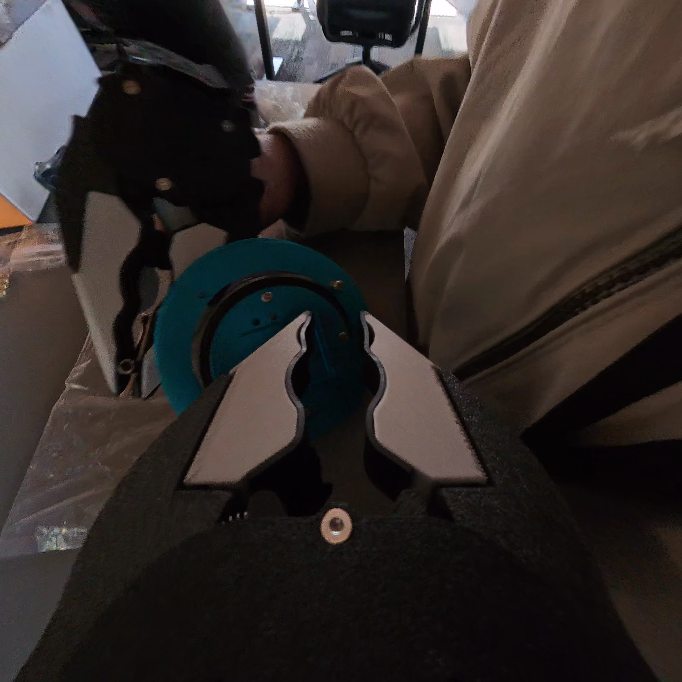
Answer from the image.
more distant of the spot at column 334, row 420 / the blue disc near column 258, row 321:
The spot at column 334, row 420.
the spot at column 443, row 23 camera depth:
2793 millimetres.
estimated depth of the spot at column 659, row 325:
103 millimetres.
